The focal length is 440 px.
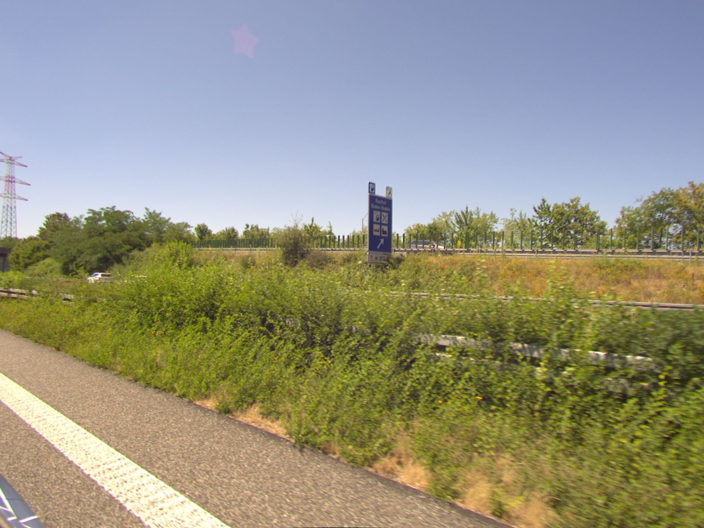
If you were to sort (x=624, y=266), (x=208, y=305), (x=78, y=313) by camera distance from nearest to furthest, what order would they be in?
(x=208, y=305)
(x=78, y=313)
(x=624, y=266)

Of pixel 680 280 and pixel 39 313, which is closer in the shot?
pixel 39 313

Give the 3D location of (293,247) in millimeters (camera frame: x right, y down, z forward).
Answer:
(-5728, -1558, 42476)

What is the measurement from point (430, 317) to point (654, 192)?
33042 millimetres

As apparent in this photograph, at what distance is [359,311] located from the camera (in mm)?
5330

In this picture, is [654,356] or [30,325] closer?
[654,356]

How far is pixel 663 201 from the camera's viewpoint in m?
30.2

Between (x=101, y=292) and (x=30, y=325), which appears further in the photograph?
(x=101, y=292)

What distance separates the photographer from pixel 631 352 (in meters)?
3.41

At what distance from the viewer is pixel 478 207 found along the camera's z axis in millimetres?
41336

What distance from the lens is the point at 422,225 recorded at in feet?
154

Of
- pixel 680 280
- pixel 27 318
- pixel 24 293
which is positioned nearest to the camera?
pixel 27 318

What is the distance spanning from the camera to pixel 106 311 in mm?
9670

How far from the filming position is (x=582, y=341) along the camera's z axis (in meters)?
3.67

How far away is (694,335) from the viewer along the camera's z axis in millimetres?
3189

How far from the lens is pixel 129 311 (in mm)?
8980

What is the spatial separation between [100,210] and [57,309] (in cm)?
7163

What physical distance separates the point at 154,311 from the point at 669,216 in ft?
111

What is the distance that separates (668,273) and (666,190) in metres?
10.1

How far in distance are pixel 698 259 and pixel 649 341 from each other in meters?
24.5

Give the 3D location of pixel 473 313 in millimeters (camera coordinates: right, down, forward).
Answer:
(1176, 466, 4276)

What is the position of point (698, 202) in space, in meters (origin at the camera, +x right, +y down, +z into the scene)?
(22.54, -3.90, 29.13)

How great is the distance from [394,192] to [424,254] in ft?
18.4
